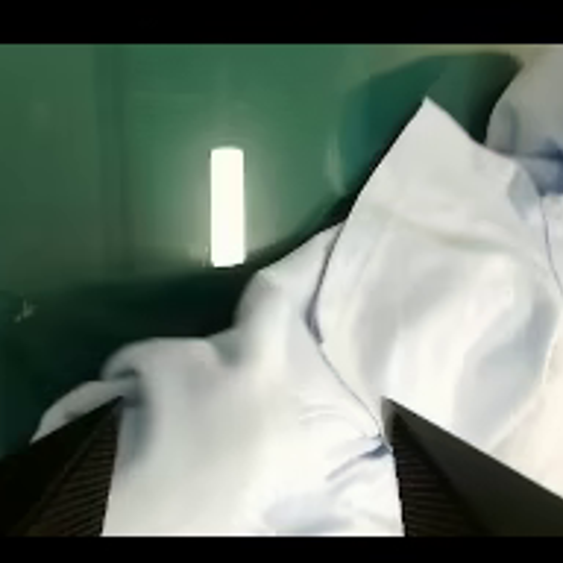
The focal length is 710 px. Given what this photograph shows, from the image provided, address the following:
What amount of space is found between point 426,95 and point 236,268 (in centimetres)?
16.1

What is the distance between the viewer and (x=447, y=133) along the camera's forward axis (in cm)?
37.6

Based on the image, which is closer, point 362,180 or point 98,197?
point 98,197

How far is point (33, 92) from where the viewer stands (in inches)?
9.03

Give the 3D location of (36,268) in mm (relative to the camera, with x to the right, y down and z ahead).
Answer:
(-83, -5, 237)

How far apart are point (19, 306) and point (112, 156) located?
6.3 centimetres

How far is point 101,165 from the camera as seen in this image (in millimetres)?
250

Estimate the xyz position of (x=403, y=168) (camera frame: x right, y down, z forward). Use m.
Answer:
(0.061, -0.057, 0.358)

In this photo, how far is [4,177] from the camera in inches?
8.88

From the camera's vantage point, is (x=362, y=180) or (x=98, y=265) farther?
(x=362, y=180)

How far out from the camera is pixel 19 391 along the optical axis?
236 mm

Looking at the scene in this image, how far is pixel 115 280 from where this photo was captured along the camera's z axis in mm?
259

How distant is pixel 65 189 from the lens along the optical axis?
242 millimetres

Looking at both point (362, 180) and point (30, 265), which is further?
point (362, 180)

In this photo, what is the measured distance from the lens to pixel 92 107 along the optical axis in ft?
0.804

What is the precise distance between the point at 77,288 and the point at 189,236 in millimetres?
53

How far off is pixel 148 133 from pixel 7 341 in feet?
0.301

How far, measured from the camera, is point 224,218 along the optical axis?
0.968ft

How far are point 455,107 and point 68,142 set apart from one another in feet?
0.798

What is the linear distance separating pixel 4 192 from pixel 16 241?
0.055 feet

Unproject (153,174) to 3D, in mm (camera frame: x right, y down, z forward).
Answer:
(-48, -41, 267)
